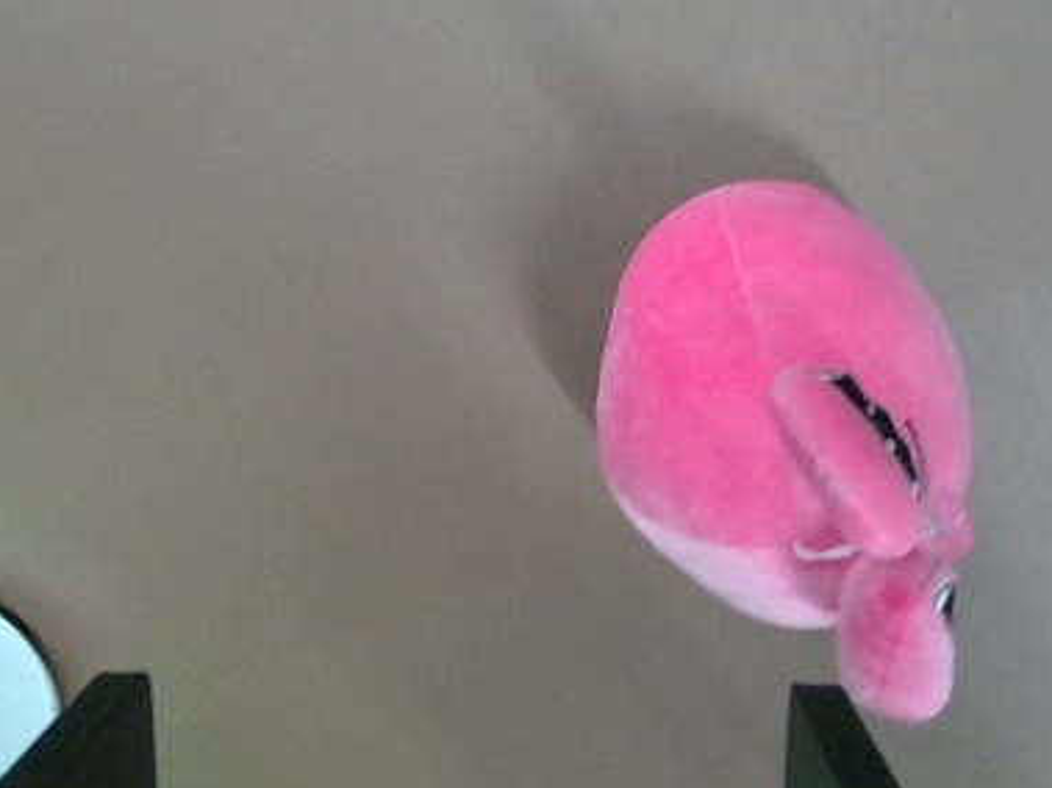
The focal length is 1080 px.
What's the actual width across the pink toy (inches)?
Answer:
5.5 inches, roughly.
